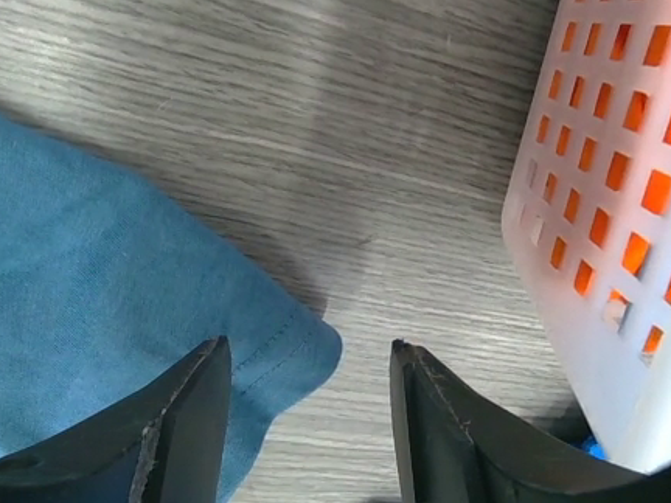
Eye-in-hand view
The spot at pixel (469, 106) has a depth from the camera of 165 mm.
The spot at pixel (218, 351) lies at roughly 135 mm from the camera.
A string stretched from the spot at pixel (558, 191) to the spot at pixel (201, 376) would measure 86 mm.
Relative to the camera, the spot at pixel (558, 191) sits at a depth of 135 mm.
Between the spot at pixel (201, 376) and the spot at pixel (659, 225), the object deeper in the scene is the spot at pixel (201, 376).
The camera sees the spot at pixel (358, 308) at a depth of 181 mm.
The spot at pixel (345, 455) lies at roughly 202 mm from the camera.
